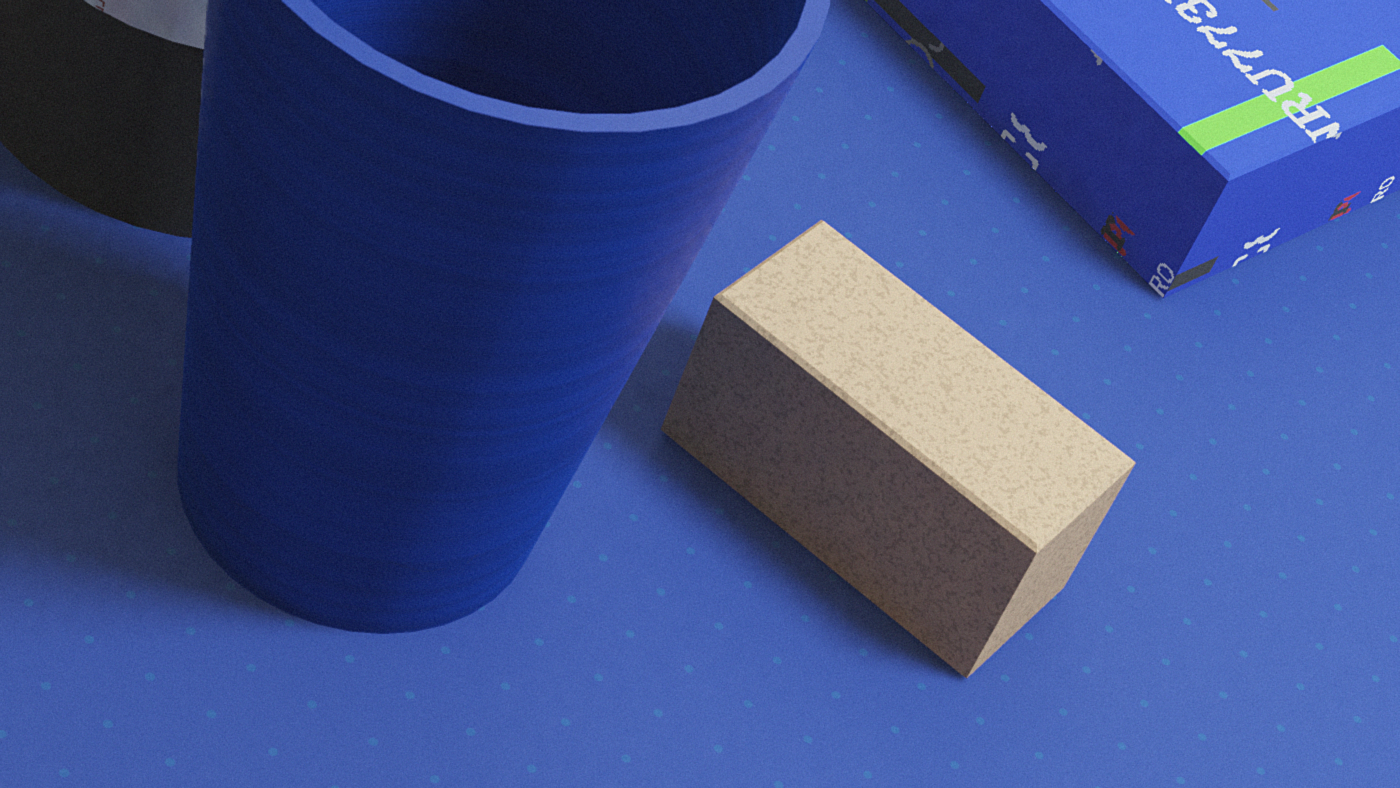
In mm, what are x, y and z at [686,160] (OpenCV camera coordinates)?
(-2, -28, 365)

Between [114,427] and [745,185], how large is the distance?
0.421 feet

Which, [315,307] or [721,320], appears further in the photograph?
[721,320]

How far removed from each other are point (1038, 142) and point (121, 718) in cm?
21.2

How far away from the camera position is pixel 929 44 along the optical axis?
560 millimetres

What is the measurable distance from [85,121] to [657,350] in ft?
0.323

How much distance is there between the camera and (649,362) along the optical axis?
19.34 inches

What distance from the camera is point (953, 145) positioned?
54.9 cm

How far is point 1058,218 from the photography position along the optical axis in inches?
21.41

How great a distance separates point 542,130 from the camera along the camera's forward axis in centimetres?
35.1

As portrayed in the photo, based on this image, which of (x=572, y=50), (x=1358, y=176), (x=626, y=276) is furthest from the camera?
(x=1358, y=176)

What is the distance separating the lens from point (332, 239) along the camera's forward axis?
14.73 inches

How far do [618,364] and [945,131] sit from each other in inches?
6.39

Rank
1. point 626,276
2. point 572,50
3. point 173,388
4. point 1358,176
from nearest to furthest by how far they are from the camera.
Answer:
point 626,276, point 572,50, point 173,388, point 1358,176

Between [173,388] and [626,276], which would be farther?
[173,388]

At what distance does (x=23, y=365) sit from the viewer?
0.455m

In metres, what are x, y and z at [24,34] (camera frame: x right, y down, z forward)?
(-0.104, -0.056, 0.466)

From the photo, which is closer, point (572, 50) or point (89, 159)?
point (572, 50)

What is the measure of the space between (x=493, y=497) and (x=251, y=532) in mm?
37

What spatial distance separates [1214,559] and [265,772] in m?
0.167

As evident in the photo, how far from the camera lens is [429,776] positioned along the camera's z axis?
425mm

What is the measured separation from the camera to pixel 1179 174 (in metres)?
0.523

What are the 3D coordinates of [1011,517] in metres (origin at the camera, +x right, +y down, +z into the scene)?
(0.046, 0.018, 0.444)
